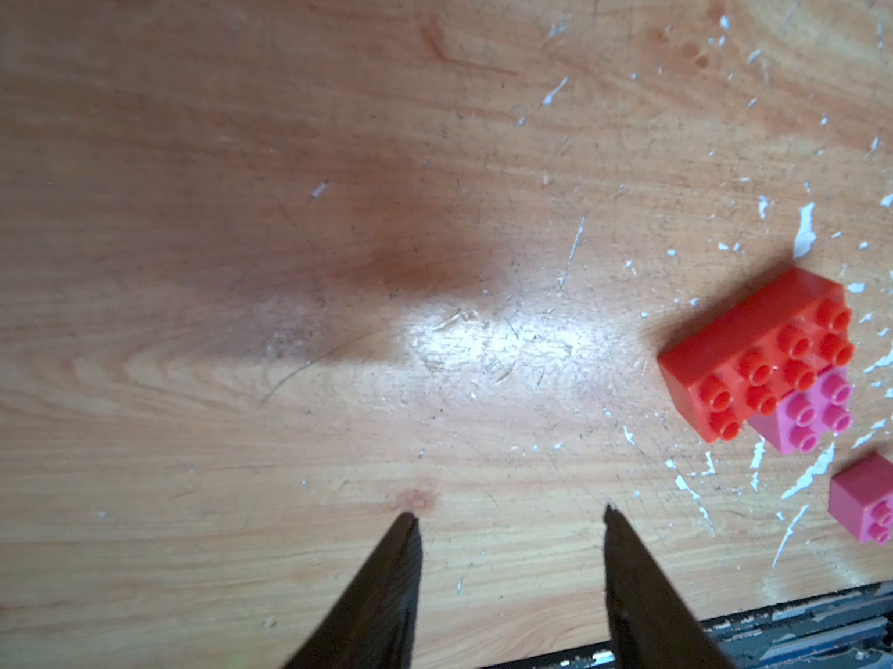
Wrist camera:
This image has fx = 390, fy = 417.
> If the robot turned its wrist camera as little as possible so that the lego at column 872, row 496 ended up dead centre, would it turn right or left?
right
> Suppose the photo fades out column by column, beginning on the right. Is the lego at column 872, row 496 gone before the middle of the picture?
yes
